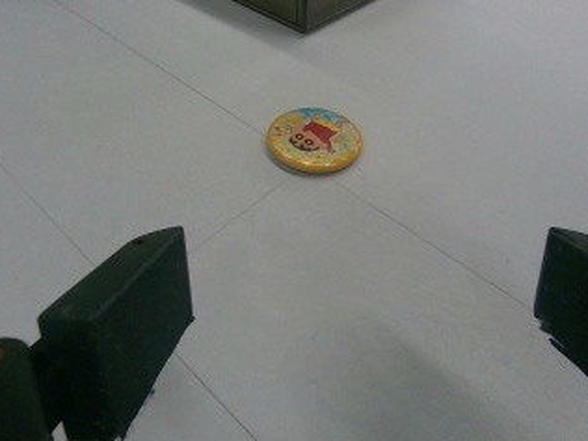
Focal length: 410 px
How much jaw opening does the round sticker require?
A. 0.042m B. 0.010m C. 0.005m D. 0.020m
-> A.
